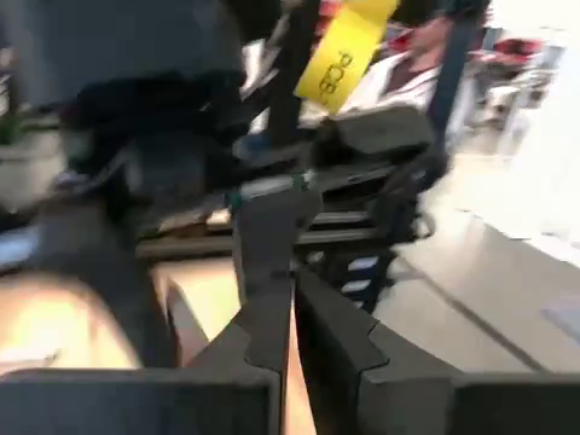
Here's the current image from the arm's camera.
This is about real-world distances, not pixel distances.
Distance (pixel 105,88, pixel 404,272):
2.049 metres.
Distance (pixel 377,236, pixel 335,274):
0.092 metres.
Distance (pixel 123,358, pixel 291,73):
0.348 metres.
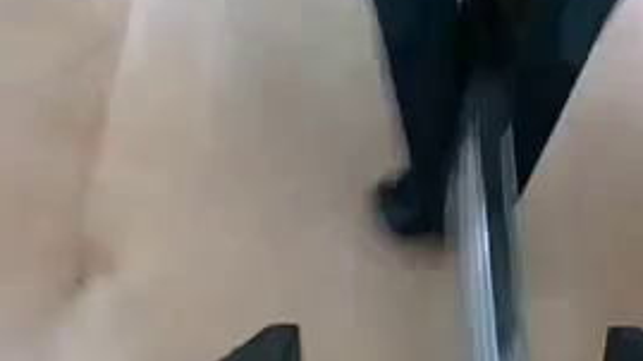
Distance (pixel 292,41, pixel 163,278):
0.059 metres.
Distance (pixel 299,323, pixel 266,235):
0.016 metres.
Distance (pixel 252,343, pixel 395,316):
0.027 metres.
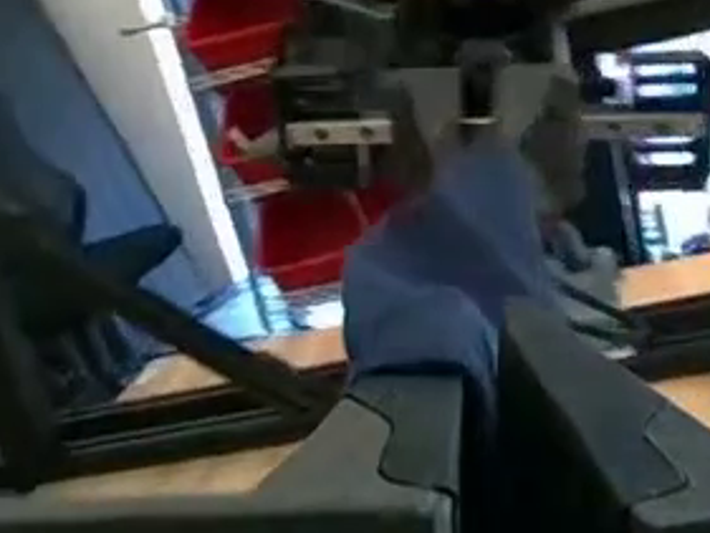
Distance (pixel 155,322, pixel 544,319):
0.493 metres.
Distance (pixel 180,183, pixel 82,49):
0.572 metres.
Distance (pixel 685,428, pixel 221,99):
2.316 metres.
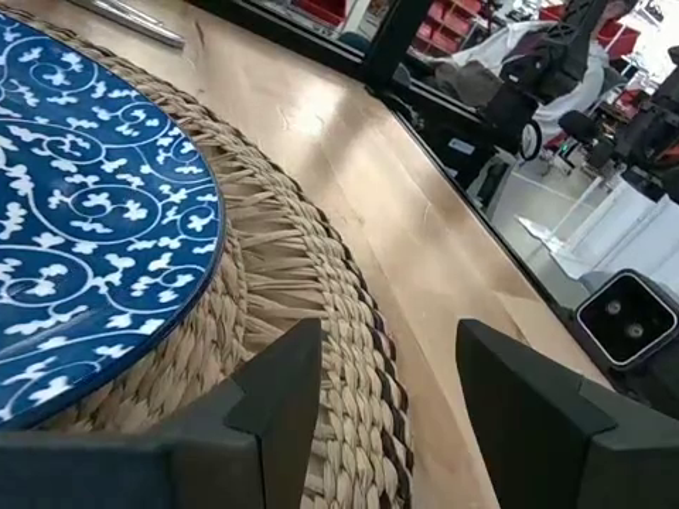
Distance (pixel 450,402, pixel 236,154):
0.157 metres.
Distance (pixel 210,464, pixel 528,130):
0.794 metres.
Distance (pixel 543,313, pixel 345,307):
0.167 metres.
